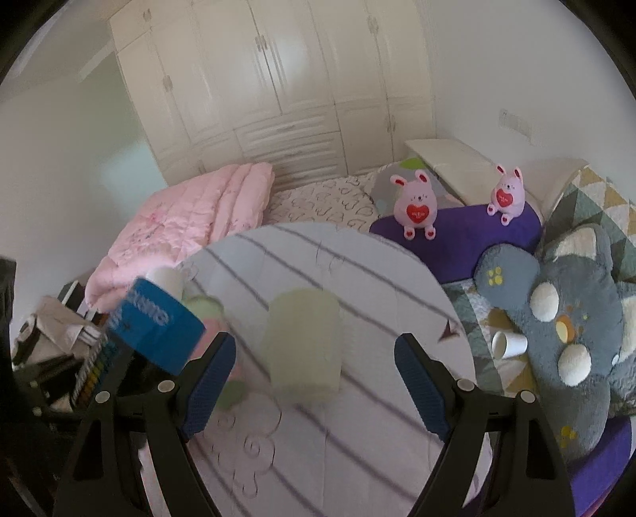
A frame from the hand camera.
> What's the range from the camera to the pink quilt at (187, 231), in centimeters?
around 93.4 cm
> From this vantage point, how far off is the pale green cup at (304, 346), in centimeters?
around 21.2 cm
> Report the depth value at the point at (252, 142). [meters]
around 1.675 m
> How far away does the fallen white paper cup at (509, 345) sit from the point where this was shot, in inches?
around 16.9 in
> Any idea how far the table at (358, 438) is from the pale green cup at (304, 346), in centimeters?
around 10.6 cm
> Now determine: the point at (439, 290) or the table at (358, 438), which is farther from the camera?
the point at (439, 290)
